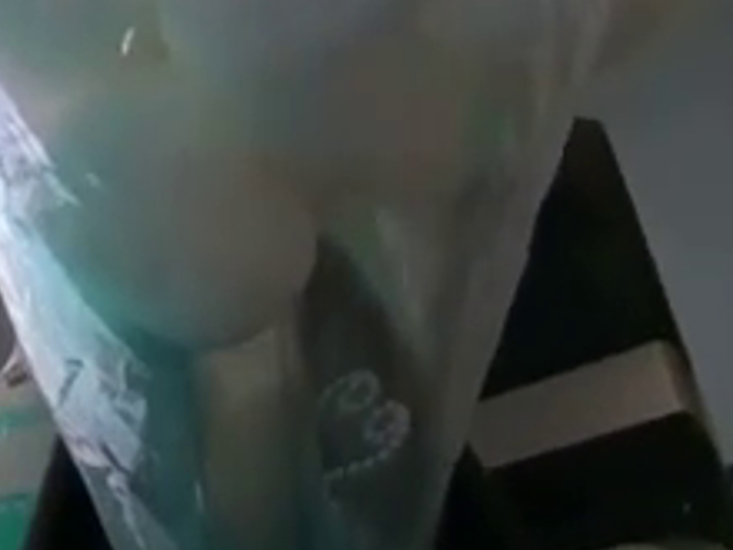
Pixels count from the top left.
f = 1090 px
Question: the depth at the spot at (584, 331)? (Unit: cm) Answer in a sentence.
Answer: In this image, the depth of the spot at (584, 331) is roughly 70.1 cm.

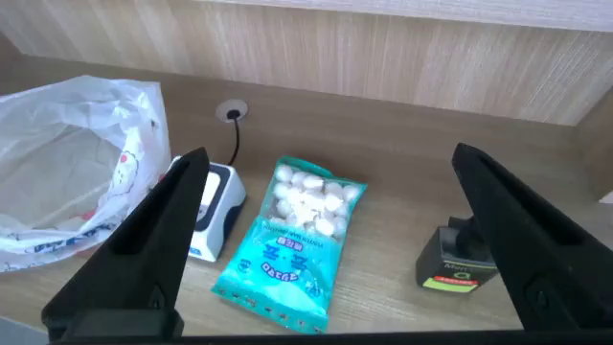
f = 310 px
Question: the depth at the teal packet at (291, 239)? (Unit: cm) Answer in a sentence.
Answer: In this image, the depth of the teal packet at (291, 239) is roughly 37.4 cm.

